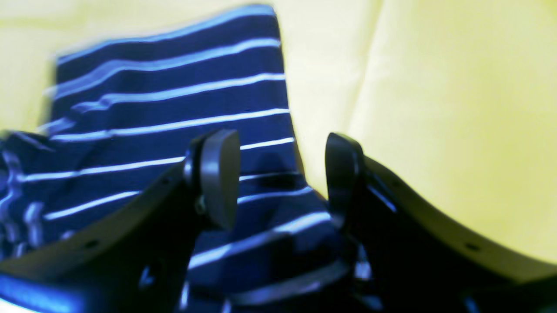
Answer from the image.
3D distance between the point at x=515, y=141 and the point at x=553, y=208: 5 centimeters.
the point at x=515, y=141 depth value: 16 centimeters.
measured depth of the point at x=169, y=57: 20 centimeters.
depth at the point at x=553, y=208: 15 centimeters.
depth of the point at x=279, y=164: 17 centimeters.
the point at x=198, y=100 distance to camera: 19 centimeters.
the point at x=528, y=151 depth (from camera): 16 centimeters.
